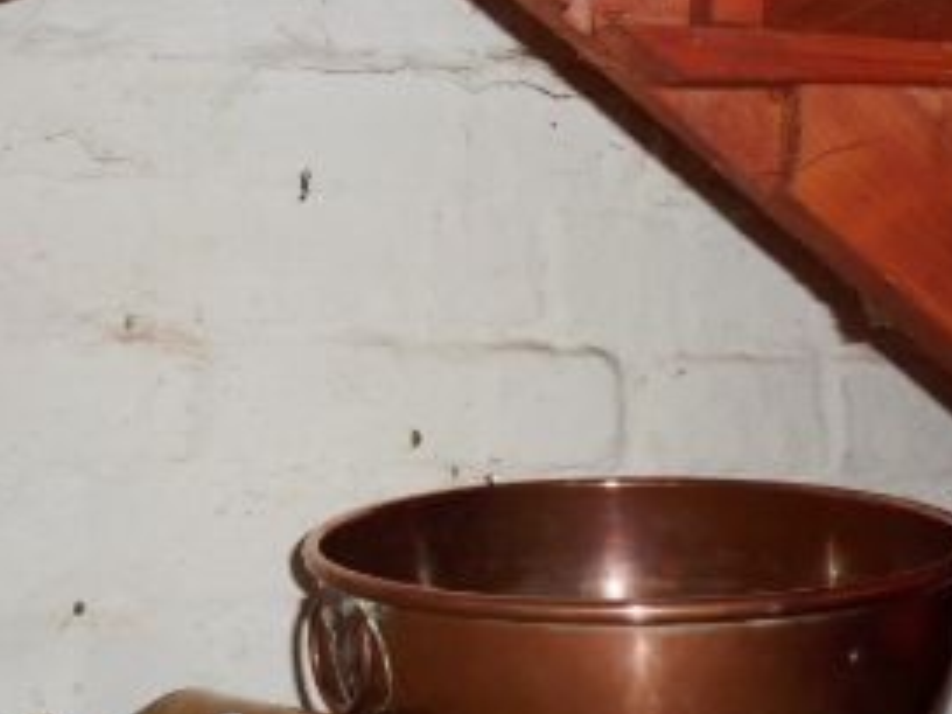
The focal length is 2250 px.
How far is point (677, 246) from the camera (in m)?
1.34
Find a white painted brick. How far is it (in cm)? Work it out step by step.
Pixel: (418, 404)
Endpoints: (218, 404), (617, 411)
Apparent size = sqrt((617 - 218)^2 + (411 - 404)^2) = 399 px
Real size ≈ 23.3 cm
Depth = focal length * real size / apparent size = 2250 * 23.3 / 399 = 131.4 cm
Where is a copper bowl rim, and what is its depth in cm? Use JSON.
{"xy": [652, 610], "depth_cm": 91.9}
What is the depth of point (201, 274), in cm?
128.8
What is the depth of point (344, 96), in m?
1.30
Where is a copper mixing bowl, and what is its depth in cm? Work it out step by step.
Pixel: (656, 656)
Endpoints: (313, 628), (950, 677)
Apparent size = sqrt((950 - 313)^2 + (677 - 628)^2) = 639 px
Real size ≈ 26.9 cm
Depth = focal length * real size / apparent size = 2250 * 26.9 / 639 = 94.7 cm
